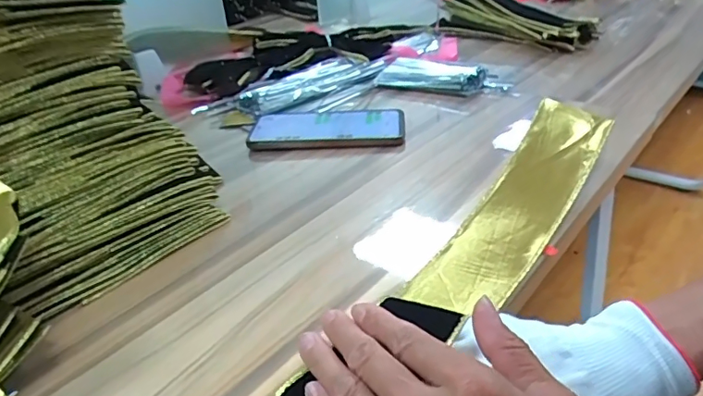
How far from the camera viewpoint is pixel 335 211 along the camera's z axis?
1.412 ft

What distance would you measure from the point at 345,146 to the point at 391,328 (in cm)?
30.7

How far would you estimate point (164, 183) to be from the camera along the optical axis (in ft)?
1.381

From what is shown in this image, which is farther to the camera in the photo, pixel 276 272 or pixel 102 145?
pixel 102 145

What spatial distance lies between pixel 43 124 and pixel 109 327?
0.561 feet

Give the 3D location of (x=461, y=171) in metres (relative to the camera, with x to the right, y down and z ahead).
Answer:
(0.101, -0.024, 0.475)

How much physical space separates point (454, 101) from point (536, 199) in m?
0.251

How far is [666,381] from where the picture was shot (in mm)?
259

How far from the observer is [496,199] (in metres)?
0.404

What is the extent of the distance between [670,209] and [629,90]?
1456mm

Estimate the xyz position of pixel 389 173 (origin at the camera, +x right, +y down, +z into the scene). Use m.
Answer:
(0.036, -0.023, 0.480)

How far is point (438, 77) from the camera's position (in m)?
0.645

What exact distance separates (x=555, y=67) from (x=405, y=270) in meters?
0.491

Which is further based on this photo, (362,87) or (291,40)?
(291,40)

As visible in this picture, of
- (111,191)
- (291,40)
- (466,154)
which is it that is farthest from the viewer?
(291,40)

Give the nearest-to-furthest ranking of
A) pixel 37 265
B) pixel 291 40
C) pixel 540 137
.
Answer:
pixel 37 265
pixel 540 137
pixel 291 40

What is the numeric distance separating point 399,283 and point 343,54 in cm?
47.3

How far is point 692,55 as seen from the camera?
72.4 centimetres

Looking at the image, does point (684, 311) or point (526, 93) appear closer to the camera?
point (684, 311)

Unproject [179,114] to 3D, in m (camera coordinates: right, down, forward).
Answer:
(-0.226, -0.110, 0.682)

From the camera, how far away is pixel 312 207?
441 millimetres

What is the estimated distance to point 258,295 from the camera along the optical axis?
0.348 meters

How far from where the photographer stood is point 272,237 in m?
0.408
